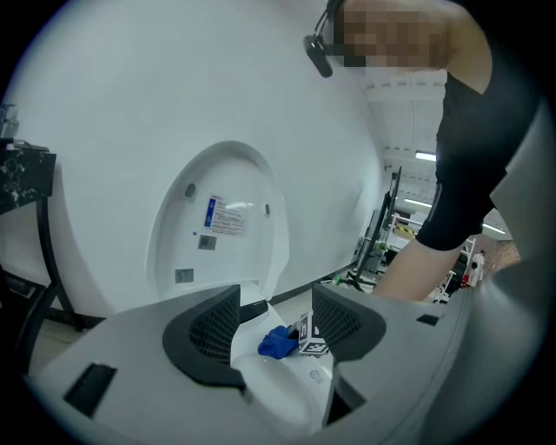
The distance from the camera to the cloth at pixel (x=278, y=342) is 324 millimetres.
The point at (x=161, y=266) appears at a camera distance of 264 millimetres.
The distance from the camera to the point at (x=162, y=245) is 268 millimetres.
